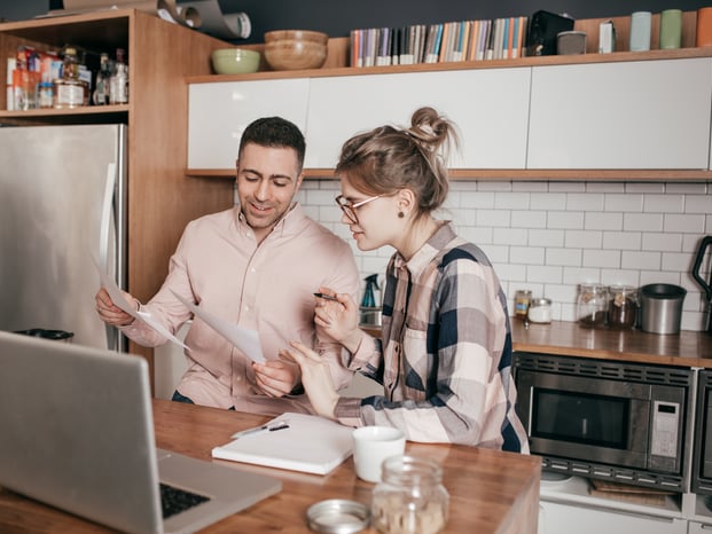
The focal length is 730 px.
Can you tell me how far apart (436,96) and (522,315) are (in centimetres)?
114

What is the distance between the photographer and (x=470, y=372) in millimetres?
1528

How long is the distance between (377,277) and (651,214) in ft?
4.54

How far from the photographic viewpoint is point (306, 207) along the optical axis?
407cm

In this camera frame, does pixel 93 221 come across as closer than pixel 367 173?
No

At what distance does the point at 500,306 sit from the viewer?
1.71 meters

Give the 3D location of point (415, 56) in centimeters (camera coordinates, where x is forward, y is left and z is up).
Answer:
(350, -29, 101)

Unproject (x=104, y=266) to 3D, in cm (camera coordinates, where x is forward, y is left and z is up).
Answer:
(177, 61, 0)

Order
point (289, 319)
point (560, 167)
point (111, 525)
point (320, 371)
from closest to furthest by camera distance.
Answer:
1. point (111, 525)
2. point (320, 371)
3. point (289, 319)
4. point (560, 167)

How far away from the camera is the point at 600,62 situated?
3.15 metres

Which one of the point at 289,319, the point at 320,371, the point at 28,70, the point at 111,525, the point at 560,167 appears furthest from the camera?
the point at 28,70

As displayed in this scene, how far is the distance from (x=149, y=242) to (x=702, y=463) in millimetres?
2657

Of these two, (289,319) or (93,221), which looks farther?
(93,221)

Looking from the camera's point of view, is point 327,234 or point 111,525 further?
point 327,234

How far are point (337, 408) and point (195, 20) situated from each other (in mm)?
2979

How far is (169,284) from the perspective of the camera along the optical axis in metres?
2.51

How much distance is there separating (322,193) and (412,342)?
2.37 m

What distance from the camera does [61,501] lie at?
1153 mm

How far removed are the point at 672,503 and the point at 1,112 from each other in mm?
3783

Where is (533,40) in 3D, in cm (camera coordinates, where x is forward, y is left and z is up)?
(327, -80, 101)

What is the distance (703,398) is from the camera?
8.92 feet

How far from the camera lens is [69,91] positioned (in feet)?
12.4

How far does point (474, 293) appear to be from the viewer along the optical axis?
5.24 feet
